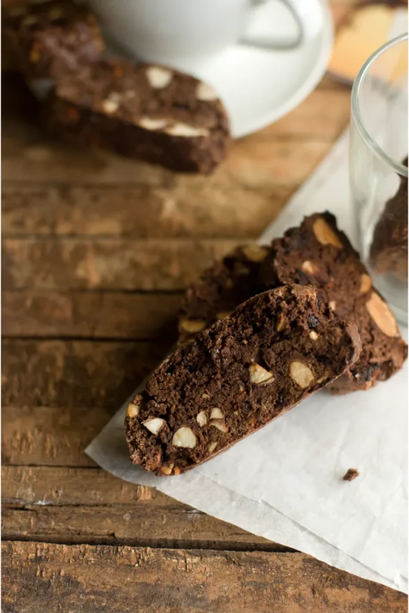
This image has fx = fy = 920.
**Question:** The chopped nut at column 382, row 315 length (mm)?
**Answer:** 17

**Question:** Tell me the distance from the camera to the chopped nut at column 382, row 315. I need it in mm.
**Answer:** 324

